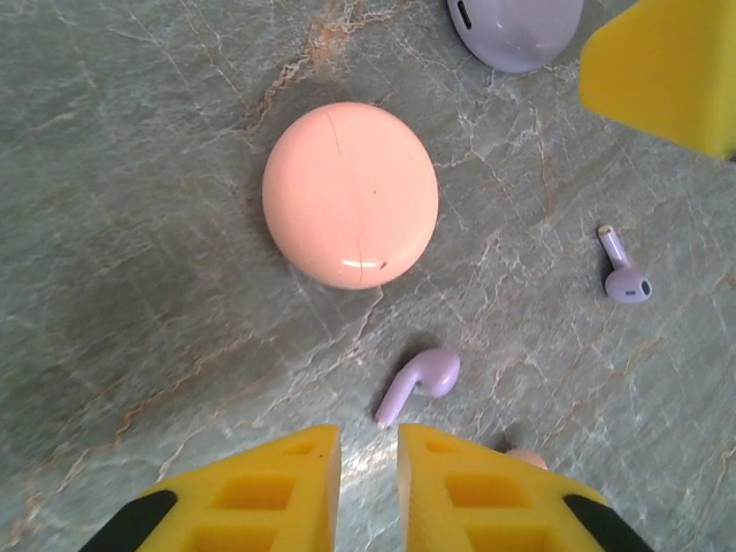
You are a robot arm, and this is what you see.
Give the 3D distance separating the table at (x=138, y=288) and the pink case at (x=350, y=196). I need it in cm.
5.7 centimetres
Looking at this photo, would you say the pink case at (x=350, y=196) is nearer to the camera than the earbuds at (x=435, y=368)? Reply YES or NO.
YES
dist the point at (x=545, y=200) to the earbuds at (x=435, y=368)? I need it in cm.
8.1 centimetres
